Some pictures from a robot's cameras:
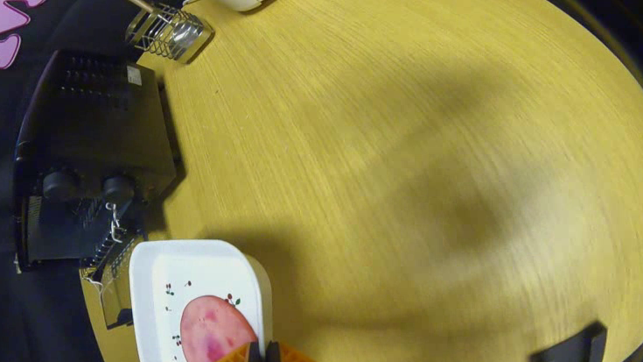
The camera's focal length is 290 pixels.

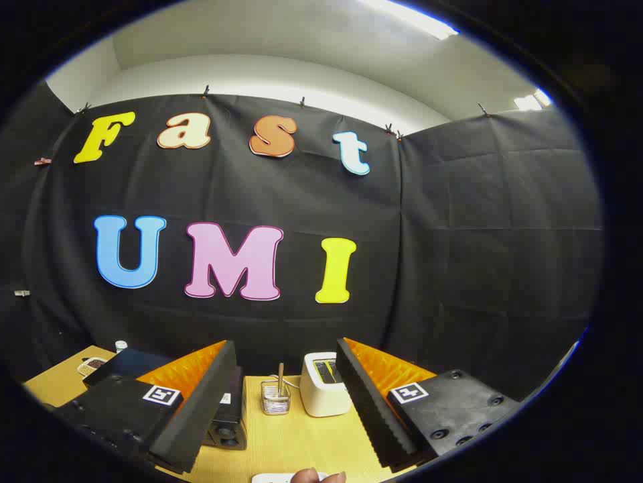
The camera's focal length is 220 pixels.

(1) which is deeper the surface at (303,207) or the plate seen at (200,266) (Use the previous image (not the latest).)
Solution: The surface at (303,207).
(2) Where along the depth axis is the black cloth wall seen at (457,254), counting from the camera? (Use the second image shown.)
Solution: Roughly 85.3cm.
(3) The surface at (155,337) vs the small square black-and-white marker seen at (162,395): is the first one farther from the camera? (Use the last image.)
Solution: Yes.
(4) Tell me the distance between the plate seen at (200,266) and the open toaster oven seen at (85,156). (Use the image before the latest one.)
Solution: Roughly 17.0cm.
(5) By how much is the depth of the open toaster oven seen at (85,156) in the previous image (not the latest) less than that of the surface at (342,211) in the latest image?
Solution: 76.8cm.
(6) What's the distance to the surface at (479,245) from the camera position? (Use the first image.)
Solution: Roughly 16.2cm.
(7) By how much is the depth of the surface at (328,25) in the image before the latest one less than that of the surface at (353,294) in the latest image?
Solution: 71.6cm.
